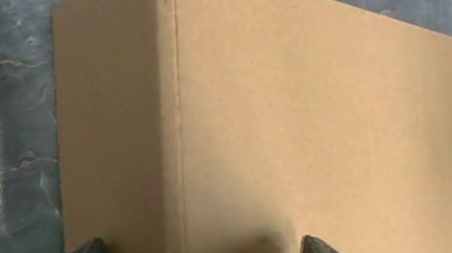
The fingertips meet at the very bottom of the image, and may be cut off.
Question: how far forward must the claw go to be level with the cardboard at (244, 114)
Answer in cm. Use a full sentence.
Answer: Projected onto the approach axis, the distance from the fingertips to the cardboard at (244, 114) comes to 2.3 cm.

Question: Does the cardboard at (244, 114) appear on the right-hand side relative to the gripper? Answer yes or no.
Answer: yes

